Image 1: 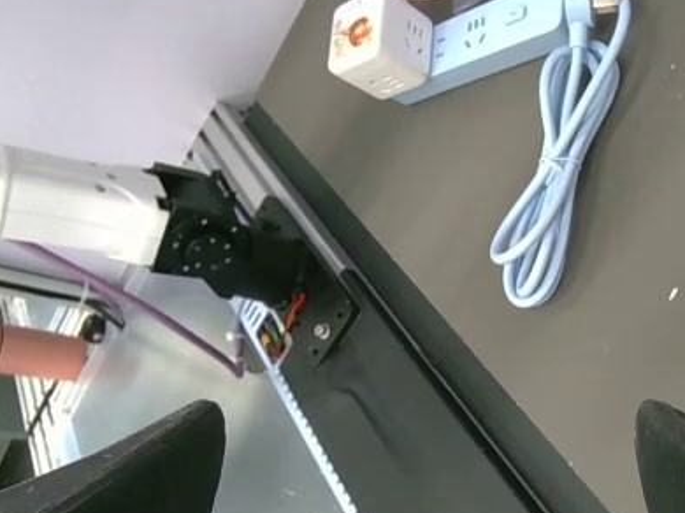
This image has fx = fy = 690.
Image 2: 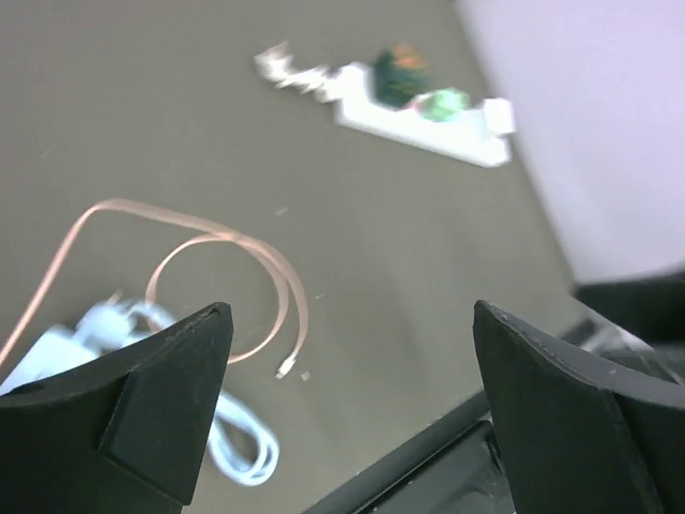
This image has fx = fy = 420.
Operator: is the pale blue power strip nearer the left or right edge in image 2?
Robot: left
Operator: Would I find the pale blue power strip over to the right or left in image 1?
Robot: right
